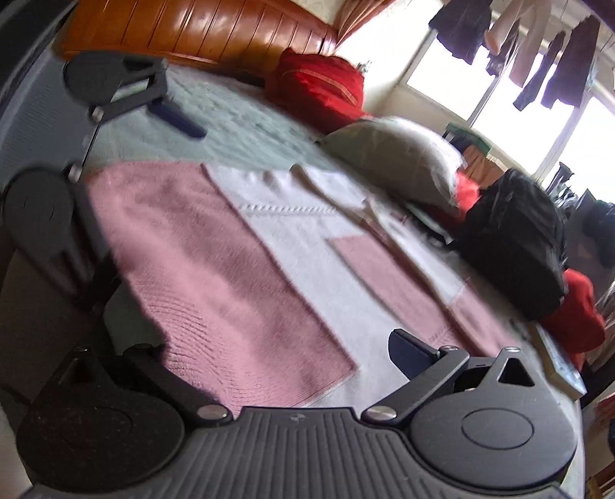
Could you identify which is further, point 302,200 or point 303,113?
point 303,113

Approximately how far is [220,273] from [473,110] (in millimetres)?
2767

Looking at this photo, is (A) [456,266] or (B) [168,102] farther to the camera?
(A) [456,266]

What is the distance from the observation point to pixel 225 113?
611mm

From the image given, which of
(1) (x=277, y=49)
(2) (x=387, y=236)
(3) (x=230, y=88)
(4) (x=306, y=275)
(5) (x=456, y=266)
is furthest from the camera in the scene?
(1) (x=277, y=49)

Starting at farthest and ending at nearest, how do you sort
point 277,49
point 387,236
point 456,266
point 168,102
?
point 277,49, point 456,266, point 387,236, point 168,102

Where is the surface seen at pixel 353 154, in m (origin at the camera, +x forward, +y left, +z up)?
(0.768, -0.161, 0.313)

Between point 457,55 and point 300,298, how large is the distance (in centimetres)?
229.1

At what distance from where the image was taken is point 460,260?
2.017 ft

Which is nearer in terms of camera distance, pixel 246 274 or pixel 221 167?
pixel 246 274

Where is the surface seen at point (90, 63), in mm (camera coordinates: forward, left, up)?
(107, 127, 123)

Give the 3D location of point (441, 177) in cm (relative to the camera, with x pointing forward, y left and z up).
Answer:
(71.7, -40.9, 24.7)

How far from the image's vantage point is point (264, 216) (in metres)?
0.316

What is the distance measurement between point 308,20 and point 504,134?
1886mm

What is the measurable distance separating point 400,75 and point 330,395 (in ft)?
9.941

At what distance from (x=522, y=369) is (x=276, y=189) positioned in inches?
14.42

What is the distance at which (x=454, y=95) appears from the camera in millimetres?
2020

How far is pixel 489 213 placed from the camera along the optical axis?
1.874 feet

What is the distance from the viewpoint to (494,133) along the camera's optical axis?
1.892m

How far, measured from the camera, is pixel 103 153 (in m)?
0.282

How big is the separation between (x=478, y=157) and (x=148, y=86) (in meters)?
1.984

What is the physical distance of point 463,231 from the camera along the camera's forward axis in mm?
648

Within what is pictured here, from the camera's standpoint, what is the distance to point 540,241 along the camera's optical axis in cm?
51.4
